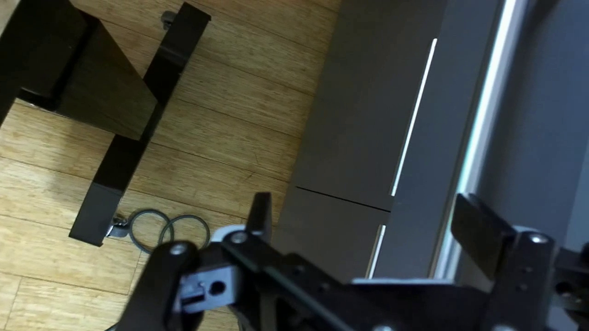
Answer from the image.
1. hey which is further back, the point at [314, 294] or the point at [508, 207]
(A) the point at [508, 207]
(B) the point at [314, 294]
A
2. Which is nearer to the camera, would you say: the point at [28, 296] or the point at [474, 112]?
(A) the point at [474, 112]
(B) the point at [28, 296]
A
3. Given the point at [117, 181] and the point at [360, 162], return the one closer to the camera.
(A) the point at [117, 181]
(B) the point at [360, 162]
B
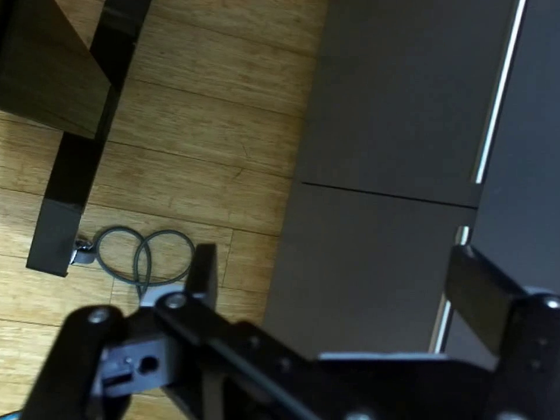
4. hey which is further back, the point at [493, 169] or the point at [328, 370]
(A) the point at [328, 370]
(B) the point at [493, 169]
B
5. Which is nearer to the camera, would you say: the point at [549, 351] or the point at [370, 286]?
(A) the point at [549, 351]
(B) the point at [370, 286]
A
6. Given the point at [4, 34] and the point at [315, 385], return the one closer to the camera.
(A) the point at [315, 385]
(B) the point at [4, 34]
A
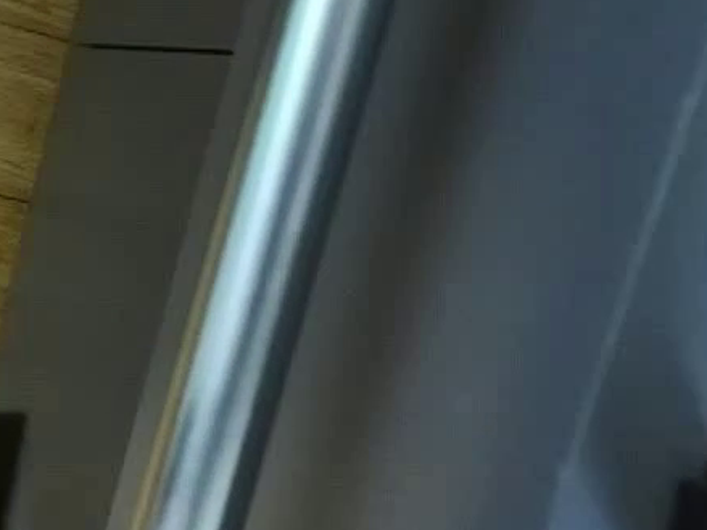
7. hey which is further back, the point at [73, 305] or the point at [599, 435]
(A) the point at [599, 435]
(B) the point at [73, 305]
B
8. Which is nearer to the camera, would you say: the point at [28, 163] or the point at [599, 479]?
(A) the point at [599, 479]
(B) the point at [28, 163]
A
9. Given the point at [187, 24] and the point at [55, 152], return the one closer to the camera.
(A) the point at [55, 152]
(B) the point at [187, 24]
B
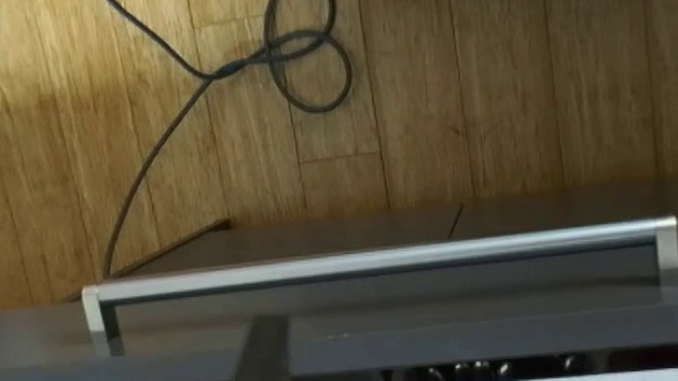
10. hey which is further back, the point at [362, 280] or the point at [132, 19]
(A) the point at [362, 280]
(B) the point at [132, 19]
B
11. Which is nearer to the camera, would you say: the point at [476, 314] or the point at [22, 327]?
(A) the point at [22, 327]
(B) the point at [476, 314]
B
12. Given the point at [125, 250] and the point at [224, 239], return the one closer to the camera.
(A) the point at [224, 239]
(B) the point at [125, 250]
A
